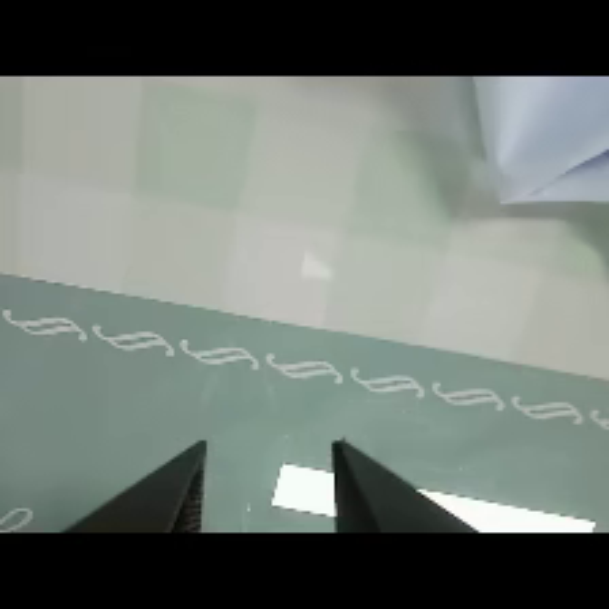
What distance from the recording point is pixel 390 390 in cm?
26.7

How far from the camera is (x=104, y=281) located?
0.25m

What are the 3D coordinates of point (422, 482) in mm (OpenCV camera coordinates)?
(73, 66, 285)

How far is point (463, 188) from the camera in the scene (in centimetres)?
23.3

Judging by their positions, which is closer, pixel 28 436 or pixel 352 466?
pixel 352 466

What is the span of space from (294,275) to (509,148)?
91mm

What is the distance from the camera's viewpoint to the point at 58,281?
0.807ft

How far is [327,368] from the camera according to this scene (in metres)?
0.26

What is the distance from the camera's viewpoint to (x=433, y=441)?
27.7 centimetres

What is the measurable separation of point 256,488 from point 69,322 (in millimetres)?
112

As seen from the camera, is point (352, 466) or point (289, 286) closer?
point (352, 466)

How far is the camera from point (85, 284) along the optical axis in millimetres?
247

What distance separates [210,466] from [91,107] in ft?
0.52

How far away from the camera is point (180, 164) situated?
22.9 cm

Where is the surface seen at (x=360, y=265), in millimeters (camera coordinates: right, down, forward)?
(38, -29, 245)

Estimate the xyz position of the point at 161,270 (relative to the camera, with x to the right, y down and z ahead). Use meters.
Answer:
(-0.040, -0.027, 0.245)

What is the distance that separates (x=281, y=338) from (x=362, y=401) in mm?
46

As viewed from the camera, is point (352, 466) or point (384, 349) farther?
point (384, 349)

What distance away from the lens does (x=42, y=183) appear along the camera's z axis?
0.759ft

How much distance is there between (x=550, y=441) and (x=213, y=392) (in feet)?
0.50

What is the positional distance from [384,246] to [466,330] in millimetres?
51
